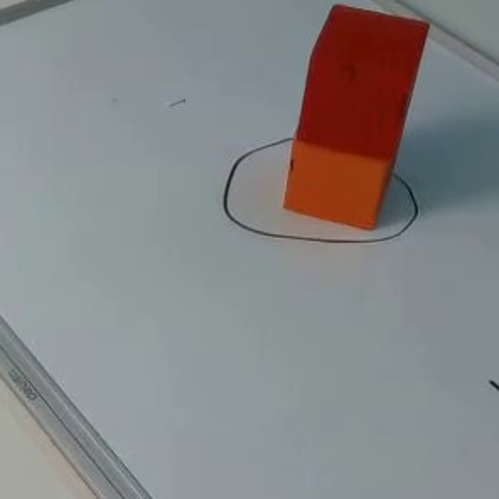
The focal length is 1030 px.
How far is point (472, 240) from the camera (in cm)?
56.5
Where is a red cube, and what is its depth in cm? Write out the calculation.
Location: (361, 81)
Endpoints: (324, 219), (377, 12)
Size in the image = sqrt((377 - 324)^2 + (219 - 12)^2) = 214 px
Actual size ≈ 10.8 cm
Distance from the camera = focal length * actual size / size in the image = 1030 * 10.8 / 214 = 52.0 cm
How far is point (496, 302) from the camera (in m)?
0.534
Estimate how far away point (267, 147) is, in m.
0.615
